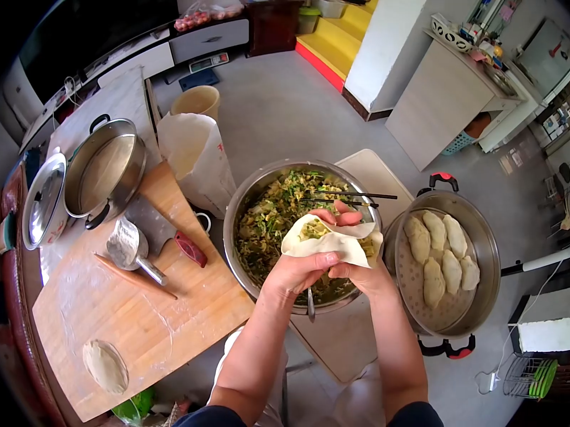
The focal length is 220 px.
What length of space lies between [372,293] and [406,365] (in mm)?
148

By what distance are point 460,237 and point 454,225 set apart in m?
0.04

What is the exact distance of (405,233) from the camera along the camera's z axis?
1.531 feet

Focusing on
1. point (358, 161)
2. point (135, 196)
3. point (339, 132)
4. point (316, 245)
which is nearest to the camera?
point (316, 245)

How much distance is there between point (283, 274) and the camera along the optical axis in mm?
303

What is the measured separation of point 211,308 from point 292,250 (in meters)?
0.27

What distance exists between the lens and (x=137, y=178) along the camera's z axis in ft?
1.72

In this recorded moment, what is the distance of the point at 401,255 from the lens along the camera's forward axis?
45.1cm

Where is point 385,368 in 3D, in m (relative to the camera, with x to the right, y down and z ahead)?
(0.168, 0.271, 0.280)

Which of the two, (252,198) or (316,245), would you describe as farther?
(252,198)

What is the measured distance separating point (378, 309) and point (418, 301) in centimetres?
19.2

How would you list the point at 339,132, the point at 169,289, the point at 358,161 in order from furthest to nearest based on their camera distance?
the point at 339,132
the point at 358,161
the point at 169,289

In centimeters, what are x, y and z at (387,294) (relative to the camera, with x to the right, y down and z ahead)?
(15.7, 12.6, 29.6)

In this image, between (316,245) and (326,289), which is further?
(326,289)

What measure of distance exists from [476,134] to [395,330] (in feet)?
4.70

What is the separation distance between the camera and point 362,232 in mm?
286

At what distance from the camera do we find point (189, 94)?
0.98 meters

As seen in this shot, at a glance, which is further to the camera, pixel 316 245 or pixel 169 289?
pixel 169 289

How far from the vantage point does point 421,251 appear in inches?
16.79

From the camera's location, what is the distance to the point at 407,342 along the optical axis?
26.9 cm

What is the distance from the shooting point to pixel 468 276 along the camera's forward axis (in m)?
0.39

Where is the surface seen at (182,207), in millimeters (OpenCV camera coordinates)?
(-262, -16, 516)

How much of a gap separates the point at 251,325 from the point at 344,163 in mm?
519
